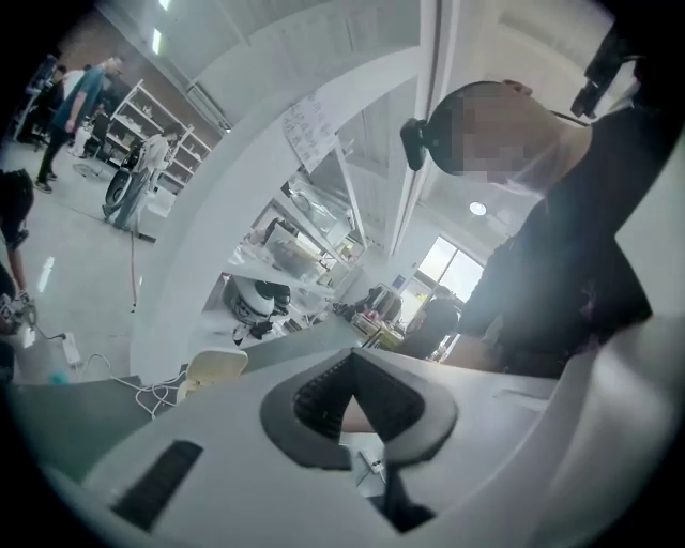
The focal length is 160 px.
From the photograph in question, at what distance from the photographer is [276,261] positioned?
1436 mm

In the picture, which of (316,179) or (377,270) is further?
(377,270)

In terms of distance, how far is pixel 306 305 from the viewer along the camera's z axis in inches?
85.43

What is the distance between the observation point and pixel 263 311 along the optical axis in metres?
1.10

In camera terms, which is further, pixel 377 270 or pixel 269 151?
pixel 377 270

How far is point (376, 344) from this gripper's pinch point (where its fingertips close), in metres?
2.90

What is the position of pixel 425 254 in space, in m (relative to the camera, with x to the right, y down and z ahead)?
(2.800, -0.647, 5.408)

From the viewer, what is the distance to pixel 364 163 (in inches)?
91.74

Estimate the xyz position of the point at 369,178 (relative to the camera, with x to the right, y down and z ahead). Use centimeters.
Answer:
(41.9, -171.5, 268.4)

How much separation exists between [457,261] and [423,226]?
1.81 m

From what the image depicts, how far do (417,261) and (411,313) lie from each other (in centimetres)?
182.0

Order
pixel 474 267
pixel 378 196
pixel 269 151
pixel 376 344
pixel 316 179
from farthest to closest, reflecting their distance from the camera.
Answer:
1. pixel 474 267
2. pixel 378 196
3. pixel 376 344
4. pixel 316 179
5. pixel 269 151

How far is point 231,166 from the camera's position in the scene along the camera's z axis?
15.00 inches

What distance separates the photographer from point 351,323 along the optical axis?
4.25 meters

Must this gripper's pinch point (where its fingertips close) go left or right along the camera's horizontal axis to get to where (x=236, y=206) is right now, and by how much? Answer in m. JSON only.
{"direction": "left", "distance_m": 0.395}

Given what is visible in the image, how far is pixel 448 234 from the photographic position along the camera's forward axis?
5.21m

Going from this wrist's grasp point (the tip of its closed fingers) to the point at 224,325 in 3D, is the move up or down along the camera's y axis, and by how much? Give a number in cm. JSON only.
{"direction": "down", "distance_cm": 29.8}

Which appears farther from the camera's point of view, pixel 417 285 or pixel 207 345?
pixel 417 285

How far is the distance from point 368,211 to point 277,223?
3019mm

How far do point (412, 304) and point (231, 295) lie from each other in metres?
5.44

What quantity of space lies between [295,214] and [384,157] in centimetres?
195.7

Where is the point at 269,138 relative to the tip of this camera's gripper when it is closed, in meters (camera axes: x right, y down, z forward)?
(-0.263, -0.494, 0.302)

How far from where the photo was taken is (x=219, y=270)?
0.57 meters

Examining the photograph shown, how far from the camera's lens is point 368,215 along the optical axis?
167.25 inches

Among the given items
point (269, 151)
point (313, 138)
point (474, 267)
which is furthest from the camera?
point (474, 267)

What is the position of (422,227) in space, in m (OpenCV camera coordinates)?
(2.779, -1.658, 5.534)

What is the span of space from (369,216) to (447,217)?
9.731 ft
